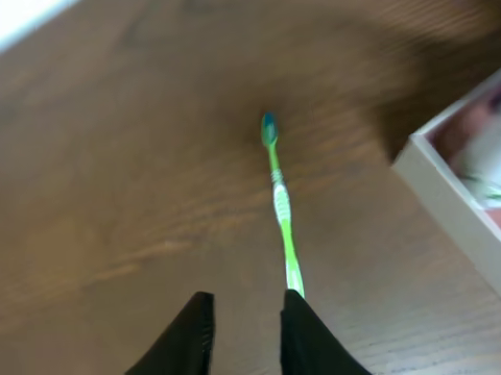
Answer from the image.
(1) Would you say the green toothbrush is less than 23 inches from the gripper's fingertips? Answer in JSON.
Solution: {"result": true}
